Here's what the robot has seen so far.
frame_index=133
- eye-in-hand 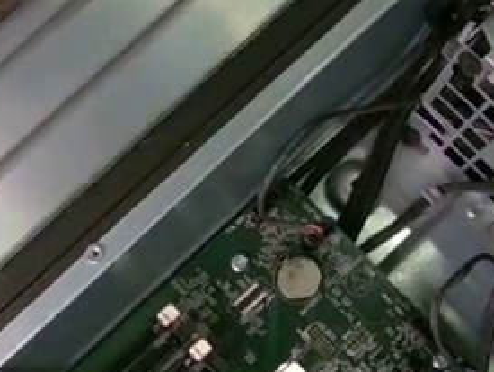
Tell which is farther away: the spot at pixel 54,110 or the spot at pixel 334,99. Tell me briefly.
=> The spot at pixel 54,110 sits farther back.
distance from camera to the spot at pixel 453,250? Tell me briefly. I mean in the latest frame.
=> 0.345 meters from the camera.
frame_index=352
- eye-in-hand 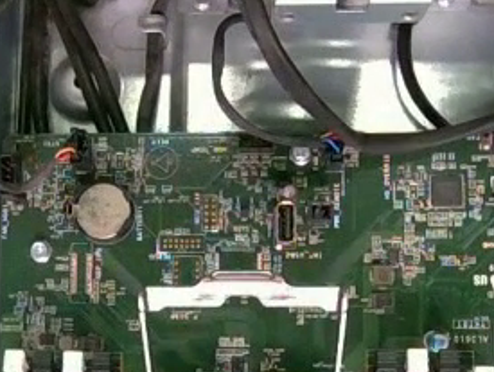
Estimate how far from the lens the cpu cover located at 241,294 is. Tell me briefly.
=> It's roughly 0.247 meters from the lens.
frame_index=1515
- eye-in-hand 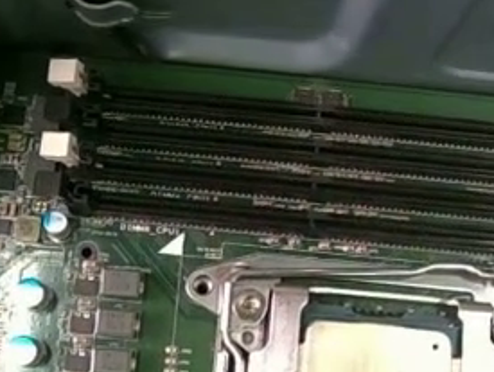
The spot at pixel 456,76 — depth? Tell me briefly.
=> 0.206 meters from the camera.
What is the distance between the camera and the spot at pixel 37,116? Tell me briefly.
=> I'd estimate 0.198 meters.
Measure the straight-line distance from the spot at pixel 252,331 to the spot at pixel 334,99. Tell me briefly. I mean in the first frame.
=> Best guess: 0.108 meters.
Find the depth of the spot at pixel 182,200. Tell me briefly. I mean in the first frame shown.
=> The spot at pixel 182,200 sits about 0.183 meters away.
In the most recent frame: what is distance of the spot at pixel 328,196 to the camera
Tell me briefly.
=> Maybe 0.198 meters.
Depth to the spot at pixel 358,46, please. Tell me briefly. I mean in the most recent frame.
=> The spot at pixel 358,46 sits about 0.197 meters away.
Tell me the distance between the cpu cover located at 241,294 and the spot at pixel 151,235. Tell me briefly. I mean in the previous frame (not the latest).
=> Straight line: 0.039 meters.
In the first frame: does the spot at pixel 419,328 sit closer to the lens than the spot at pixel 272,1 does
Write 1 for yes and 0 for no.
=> 1
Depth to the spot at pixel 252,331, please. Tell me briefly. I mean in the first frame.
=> About 0.319 meters.
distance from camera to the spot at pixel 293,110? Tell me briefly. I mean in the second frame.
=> Depth: 0.280 meters.
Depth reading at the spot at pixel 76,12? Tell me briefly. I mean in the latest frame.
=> 0.189 meters from the camera.
